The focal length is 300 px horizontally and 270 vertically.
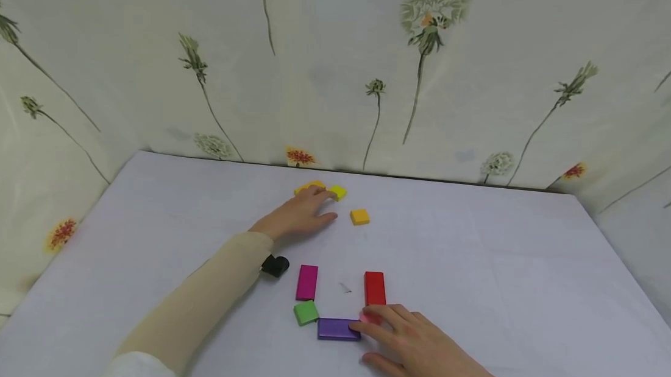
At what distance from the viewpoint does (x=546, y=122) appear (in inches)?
22.72

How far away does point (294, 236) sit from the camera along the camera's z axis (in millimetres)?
517

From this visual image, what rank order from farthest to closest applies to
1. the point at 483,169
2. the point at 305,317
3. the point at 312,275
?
1. the point at 483,169
2. the point at 312,275
3. the point at 305,317

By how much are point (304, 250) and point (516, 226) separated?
42.6 centimetres

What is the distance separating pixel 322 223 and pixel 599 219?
1.941 ft

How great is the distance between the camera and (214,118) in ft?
1.826

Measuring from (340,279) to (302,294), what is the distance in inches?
2.68

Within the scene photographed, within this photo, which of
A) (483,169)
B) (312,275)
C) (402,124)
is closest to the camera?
(312,275)

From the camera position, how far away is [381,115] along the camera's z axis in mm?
561

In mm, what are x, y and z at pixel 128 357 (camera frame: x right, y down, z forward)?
(-191, 173, 267)

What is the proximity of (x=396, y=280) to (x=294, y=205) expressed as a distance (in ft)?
0.737

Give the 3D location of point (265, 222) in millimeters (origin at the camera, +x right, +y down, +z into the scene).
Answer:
(-110, 59, 468)

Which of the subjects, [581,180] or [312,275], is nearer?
[312,275]

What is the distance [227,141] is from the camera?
60.9 cm

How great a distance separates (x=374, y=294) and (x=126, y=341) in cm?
32.6

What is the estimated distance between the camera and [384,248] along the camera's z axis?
0.545 metres

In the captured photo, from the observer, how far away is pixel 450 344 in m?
0.356

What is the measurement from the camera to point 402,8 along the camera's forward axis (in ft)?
1.369

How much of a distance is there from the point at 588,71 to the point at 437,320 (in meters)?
0.490

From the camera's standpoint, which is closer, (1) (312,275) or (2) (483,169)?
(1) (312,275)

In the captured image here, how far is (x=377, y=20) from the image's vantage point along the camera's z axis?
43.1cm

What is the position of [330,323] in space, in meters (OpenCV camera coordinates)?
(-0.007, 0.220, 0.437)
